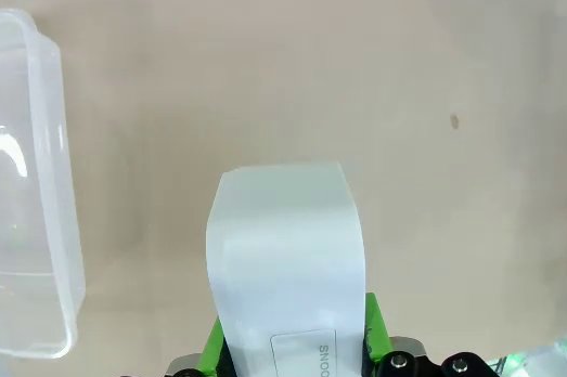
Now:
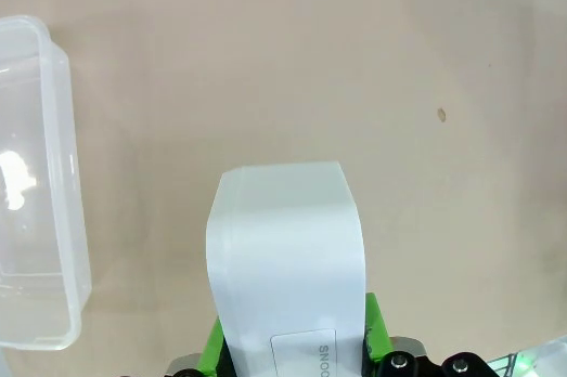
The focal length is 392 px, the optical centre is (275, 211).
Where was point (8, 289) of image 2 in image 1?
out of view
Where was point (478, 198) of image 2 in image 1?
[485, 207]
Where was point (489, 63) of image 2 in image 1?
[506, 68]
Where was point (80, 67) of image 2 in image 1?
[72, 58]
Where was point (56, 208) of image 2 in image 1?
[48, 218]
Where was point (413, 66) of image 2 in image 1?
[429, 68]
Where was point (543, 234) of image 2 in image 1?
[546, 243]
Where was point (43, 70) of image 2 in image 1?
[31, 70]
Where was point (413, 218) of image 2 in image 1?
[418, 225]
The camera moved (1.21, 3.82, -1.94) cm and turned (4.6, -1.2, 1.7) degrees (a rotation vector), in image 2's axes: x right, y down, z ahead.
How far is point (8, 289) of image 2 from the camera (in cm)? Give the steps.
Match in image 1: out of view, so can't triangulate
Estimated depth ≈ 42.2 cm
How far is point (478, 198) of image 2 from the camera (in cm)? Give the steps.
Match in image 1: (485, 207)
Lens distortion: too large to triangulate
Estimated depth ≈ 45.1 cm
